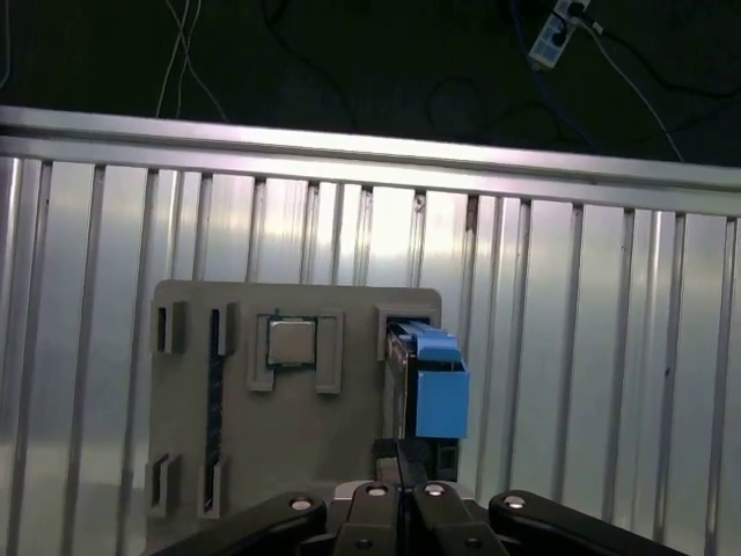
width across the small square silver CPU chip at column 292, row 338: 31 mm
the small square silver CPU chip at column 292, row 338 distance from viewpoint: 321 mm
